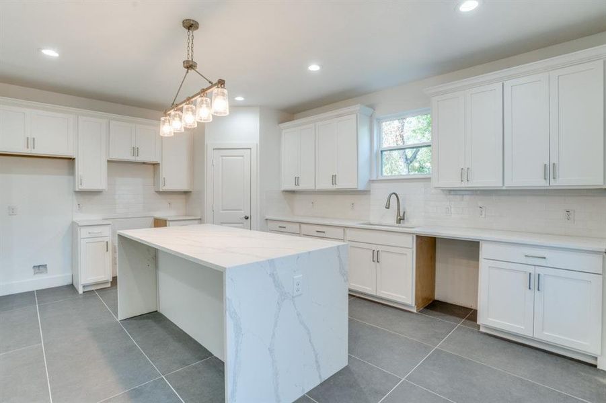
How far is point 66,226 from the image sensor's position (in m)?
4.21

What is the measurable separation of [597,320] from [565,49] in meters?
2.35

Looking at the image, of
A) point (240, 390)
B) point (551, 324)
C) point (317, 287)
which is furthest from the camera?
point (551, 324)

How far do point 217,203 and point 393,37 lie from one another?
131 inches

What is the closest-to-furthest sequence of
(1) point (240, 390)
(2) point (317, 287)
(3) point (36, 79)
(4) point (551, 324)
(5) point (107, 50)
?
(1) point (240, 390), (2) point (317, 287), (4) point (551, 324), (5) point (107, 50), (3) point (36, 79)

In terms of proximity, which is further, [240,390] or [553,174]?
[553,174]

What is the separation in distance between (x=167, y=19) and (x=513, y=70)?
9.89 ft

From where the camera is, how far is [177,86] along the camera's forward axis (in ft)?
12.7

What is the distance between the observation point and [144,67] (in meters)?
3.27

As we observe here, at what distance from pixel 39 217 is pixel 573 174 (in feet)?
19.7

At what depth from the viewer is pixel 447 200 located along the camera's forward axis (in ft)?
11.2

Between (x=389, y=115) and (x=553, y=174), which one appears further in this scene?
(x=389, y=115)

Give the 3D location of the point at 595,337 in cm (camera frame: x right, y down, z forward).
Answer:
(214, 100, 218)

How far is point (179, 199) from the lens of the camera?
17.2 ft

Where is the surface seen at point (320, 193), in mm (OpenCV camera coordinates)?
(281, -135, 4777)

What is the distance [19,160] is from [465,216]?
5561 millimetres

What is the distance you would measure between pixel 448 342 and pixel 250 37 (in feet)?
10.5

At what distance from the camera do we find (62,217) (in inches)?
164

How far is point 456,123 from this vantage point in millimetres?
3068

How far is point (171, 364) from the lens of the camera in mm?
2273

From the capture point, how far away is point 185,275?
2.67 m

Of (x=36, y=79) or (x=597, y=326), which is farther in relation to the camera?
(x=36, y=79)

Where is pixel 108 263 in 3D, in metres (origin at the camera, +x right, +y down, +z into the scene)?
(-2.68, 0.86, 4.11)
